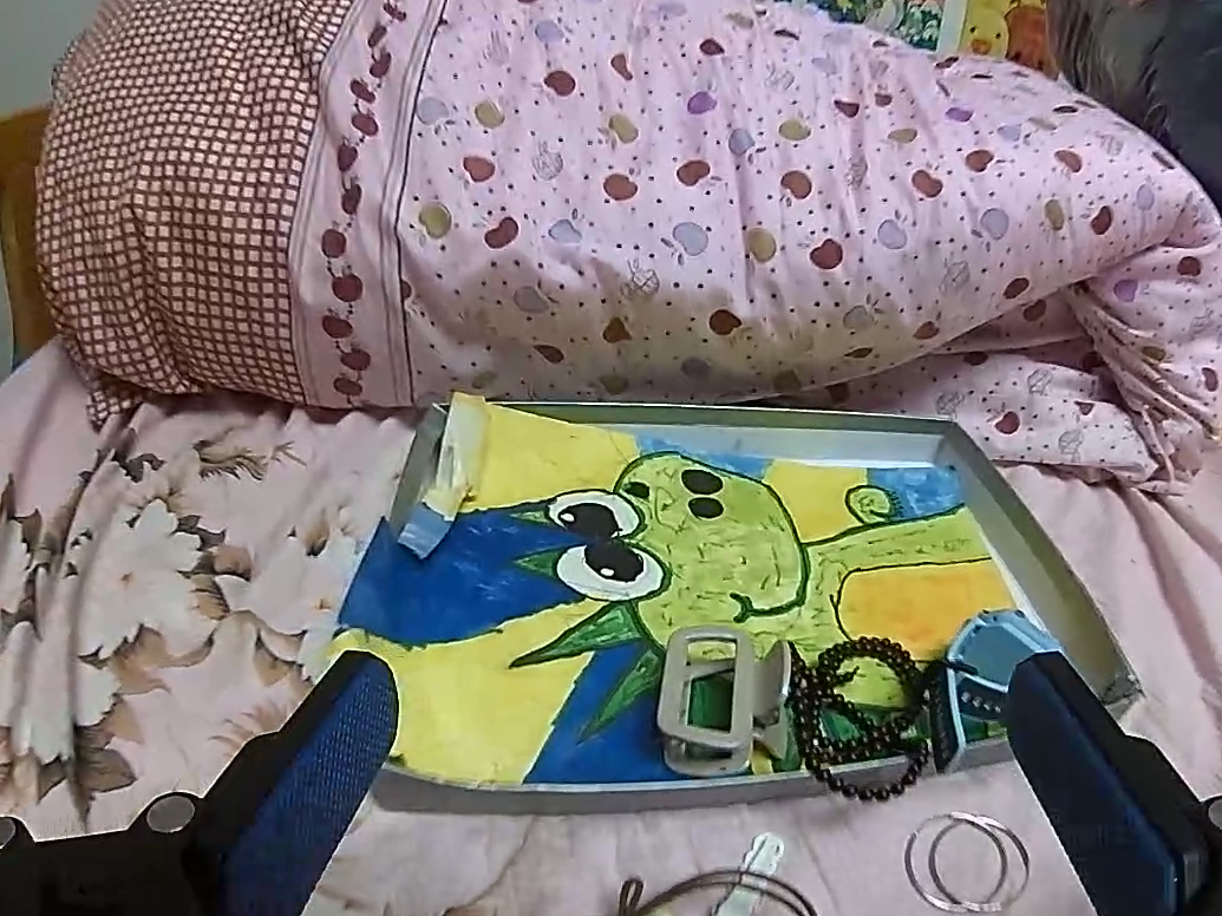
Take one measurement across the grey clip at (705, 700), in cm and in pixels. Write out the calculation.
Physical span ≈ 4.9 cm
Opposite edges: (659, 698), (785, 705)
Span in pixels = √((785 - 659)² + (705 - 698)²) = 126 px
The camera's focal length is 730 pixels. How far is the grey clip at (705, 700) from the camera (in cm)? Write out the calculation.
Depth = focal length · physical span / span in pixels = 730 · 4.9 / 126 = 28.4 cm
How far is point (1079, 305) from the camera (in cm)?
49.8
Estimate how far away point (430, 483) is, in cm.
38.1
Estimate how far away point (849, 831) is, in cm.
25.7
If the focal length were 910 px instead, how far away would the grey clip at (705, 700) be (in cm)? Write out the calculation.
Depth = focal length · physical span / span in pixels = 910 · 4.9 / 126 = 35.4 cm
